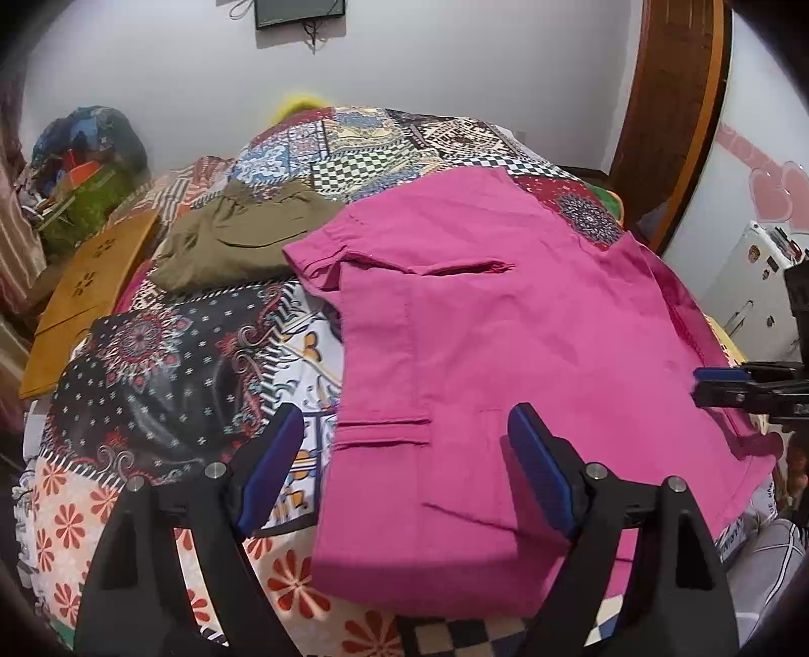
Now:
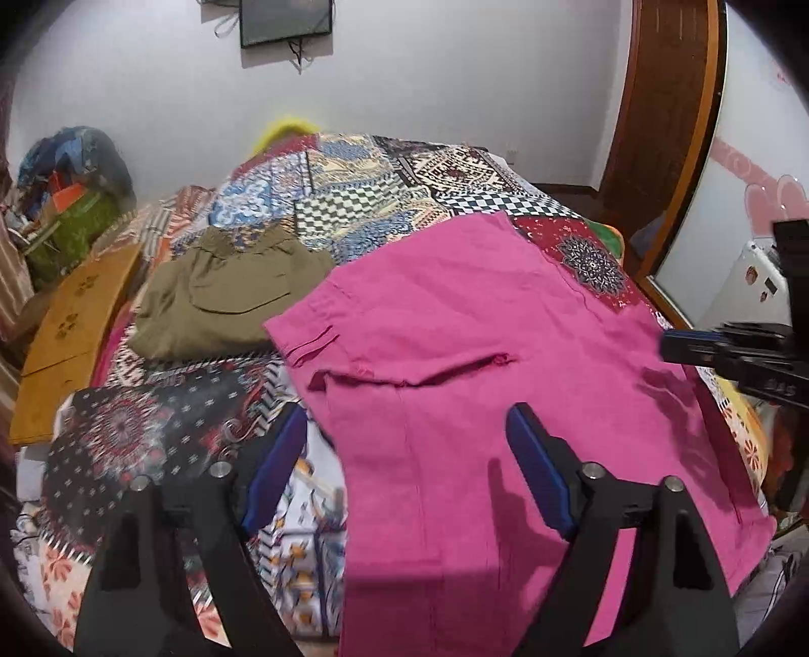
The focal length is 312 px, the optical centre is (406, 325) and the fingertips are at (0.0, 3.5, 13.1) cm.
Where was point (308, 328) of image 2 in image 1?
[323, 249]
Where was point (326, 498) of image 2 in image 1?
[332, 384]
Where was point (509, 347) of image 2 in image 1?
[506, 262]
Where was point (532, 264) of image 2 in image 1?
[530, 208]
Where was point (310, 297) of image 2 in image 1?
[326, 226]
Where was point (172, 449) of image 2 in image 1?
[187, 354]
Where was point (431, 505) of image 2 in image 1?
[423, 374]
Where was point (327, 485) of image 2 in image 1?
[333, 374]
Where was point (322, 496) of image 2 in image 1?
[328, 381]
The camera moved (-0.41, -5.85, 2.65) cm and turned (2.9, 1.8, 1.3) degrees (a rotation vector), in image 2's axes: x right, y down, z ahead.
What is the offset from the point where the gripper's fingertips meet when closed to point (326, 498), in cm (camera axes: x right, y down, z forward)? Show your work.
Match in image 1: (332, 384)
Lens distortion: too large to triangulate
Estimated depth ≈ 16.8 cm
Right of the camera ≈ -4.9 cm
Down from the camera ≈ 10.7 cm
Offset = (right, down, depth) - fingertips = (-4.9, 10.7, 16.8) - (0.0, 3.5, 13.1) = (-4.9, 7.2, 3.7) cm
If I closed now, would that point be between the fingertips? no
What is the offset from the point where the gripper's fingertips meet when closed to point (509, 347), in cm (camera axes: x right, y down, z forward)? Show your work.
Match in image 1: (506, 262)
Lens distortion: too large to triangulate
Estimated depth ≈ 22.4 cm
Right of the camera ≈ 7.8 cm
Down from the camera ≈ 1.7 cm
Offset = (right, down, depth) - fingertips = (7.8, 1.7, 22.4) - (0.0, 3.5, 13.1) = (7.8, -1.8, 9.3) cm
If I closed now, would that point be between the fingertips? no
